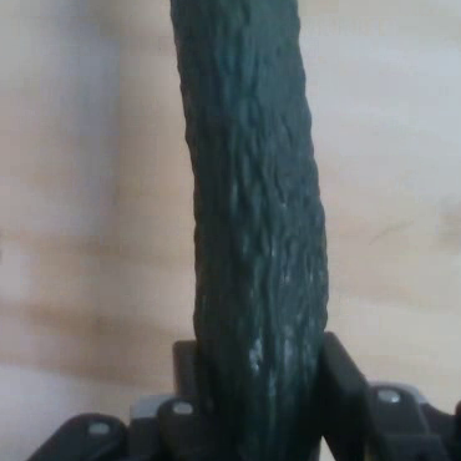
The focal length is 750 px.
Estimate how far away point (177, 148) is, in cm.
30.5
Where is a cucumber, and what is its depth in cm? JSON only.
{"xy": [259, 214], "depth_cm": 16.0}
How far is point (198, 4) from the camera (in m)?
0.169
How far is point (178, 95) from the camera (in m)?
0.312
